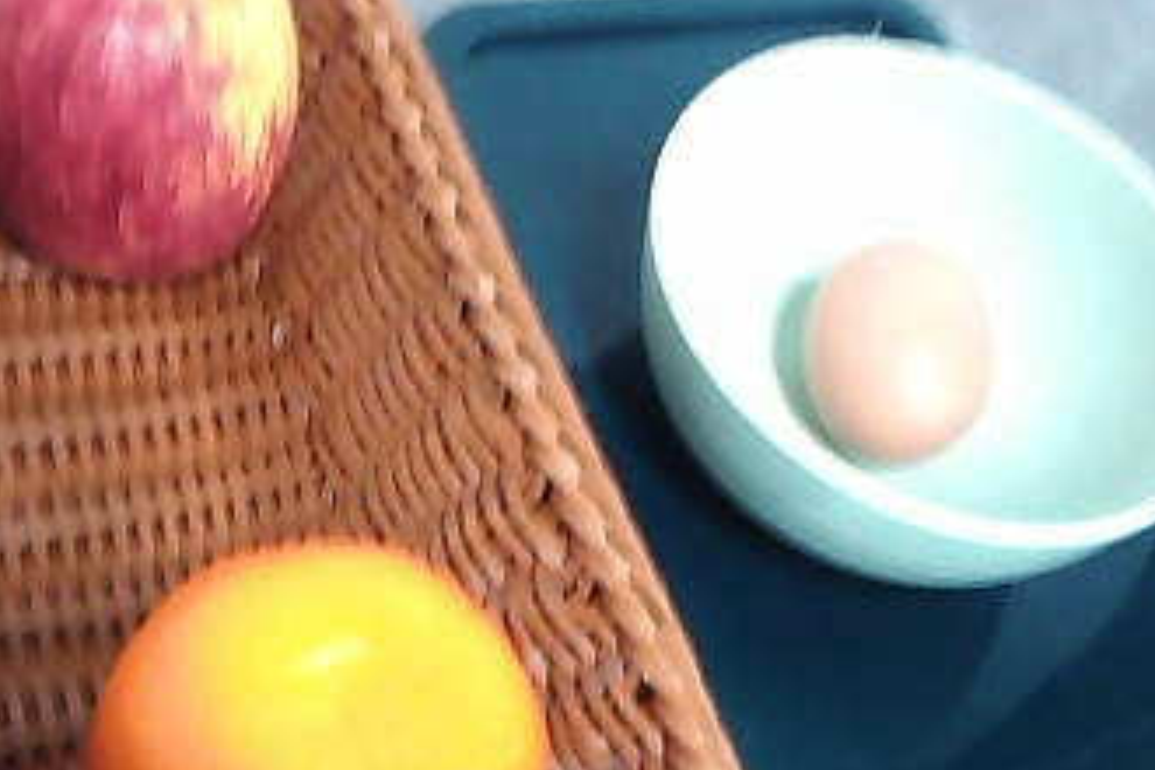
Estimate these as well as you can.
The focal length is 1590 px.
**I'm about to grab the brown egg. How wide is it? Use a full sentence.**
To grasp the brown egg, the gripper must open about 4.3 cm.

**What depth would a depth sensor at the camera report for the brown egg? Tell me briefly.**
The camera depth at the brown egg is 36.9 cm.

